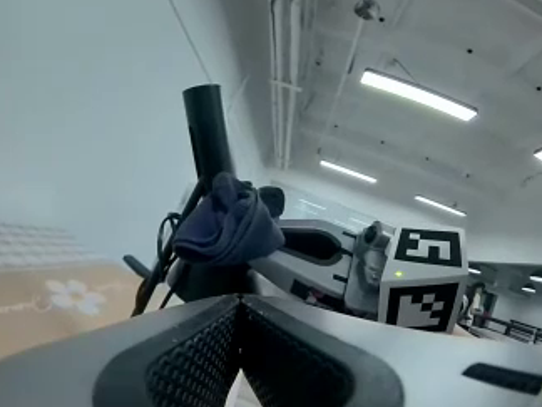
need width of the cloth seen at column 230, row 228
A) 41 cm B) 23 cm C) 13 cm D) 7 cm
D
